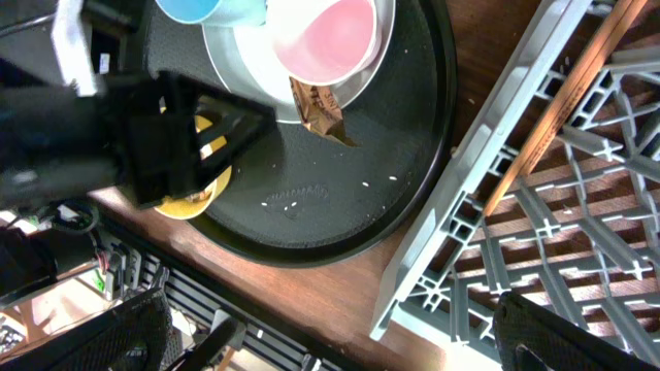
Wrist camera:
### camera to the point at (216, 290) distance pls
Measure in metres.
0.437m.

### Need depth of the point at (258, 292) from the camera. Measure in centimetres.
42.9cm.

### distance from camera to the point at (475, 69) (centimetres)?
27.7cm.

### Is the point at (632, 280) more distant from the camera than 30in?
No.

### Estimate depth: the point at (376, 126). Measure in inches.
12.5in.

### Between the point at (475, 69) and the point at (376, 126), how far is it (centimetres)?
9.5cm.

